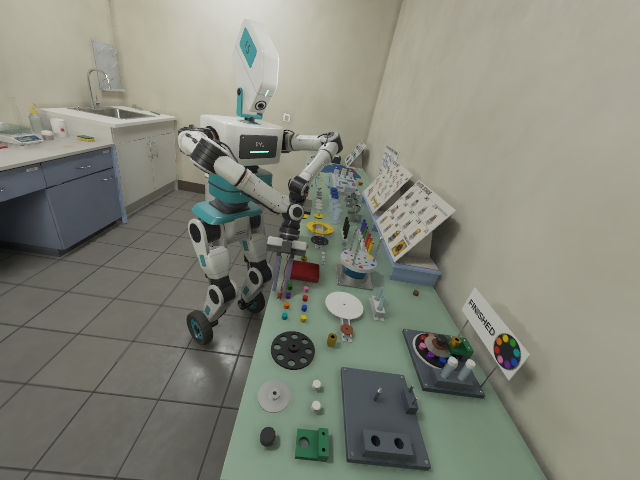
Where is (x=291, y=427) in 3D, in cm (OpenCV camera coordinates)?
(-5.9, 39.1, 55.0)

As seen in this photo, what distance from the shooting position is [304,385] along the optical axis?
0.636m

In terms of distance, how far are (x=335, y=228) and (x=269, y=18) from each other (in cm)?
260.3

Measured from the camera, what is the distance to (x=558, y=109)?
27.41 inches

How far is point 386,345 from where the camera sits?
79.4 centimetres

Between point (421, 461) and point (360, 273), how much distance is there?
22.87 inches

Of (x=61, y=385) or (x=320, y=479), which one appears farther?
(x=61, y=385)

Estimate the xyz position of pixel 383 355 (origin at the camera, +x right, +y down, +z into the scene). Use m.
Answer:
(0.183, 0.332, 0.759)

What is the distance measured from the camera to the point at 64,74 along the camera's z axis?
91.94 inches

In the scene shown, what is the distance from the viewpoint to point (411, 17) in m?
2.217

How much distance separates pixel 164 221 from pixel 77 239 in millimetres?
771

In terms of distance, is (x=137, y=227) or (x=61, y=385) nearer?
(x=61, y=385)

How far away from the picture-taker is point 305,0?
263.6cm

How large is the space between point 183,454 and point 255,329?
2.384 feet

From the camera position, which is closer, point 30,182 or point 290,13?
point 30,182

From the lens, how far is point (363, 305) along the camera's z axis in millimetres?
936

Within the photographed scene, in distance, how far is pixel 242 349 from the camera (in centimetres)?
160.3

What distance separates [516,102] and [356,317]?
866mm

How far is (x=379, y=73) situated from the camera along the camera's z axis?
9.578 feet

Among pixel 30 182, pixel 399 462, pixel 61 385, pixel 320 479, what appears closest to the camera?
pixel 320 479

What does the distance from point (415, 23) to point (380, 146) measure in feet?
3.084

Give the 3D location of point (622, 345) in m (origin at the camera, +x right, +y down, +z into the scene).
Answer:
(0.554, 0.193, 0.483)

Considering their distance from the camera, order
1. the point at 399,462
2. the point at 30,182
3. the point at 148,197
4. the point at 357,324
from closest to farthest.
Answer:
1. the point at 399,462
2. the point at 357,324
3. the point at 30,182
4. the point at 148,197
